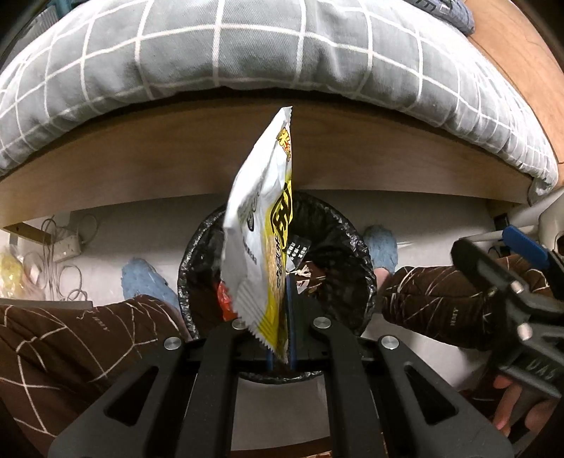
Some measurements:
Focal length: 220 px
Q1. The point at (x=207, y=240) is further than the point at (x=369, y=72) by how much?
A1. About 194 mm

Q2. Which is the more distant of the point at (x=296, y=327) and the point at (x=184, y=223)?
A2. The point at (x=184, y=223)

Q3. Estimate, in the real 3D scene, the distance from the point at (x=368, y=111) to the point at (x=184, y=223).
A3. About 489 mm

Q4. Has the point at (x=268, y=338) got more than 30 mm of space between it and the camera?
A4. Yes

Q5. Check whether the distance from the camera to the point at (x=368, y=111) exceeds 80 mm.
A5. Yes

